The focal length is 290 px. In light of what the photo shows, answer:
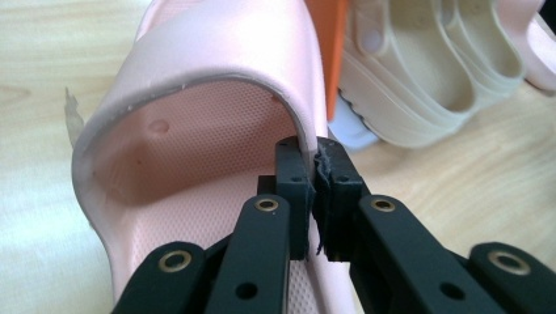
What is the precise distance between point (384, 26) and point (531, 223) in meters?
0.27

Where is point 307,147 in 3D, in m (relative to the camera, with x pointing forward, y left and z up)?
(0.095, -0.010, 0.003)

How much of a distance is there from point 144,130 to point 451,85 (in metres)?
0.24

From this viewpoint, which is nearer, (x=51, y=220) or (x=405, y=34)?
(x=51, y=220)

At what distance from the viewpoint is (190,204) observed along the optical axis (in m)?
0.13

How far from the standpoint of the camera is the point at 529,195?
0.31m

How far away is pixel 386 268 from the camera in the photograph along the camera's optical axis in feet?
0.19

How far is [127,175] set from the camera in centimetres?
12.0

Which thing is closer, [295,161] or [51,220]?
[295,161]

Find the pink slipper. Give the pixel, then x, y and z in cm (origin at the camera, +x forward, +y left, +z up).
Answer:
[198, 124], at (14.8, 4.1, 1.7)

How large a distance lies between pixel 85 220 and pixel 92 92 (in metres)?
0.09

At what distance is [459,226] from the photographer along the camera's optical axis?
26.0cm

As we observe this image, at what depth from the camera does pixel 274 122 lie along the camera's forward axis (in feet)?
0.52

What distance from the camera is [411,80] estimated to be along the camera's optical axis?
20.8 cm

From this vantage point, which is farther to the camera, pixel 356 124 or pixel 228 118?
pixel 356 124

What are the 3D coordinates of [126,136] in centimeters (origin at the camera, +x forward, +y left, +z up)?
(12.0, 6.4, 0.9)

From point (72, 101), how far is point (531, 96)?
0.54 metres

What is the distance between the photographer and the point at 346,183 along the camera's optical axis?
0.250ft
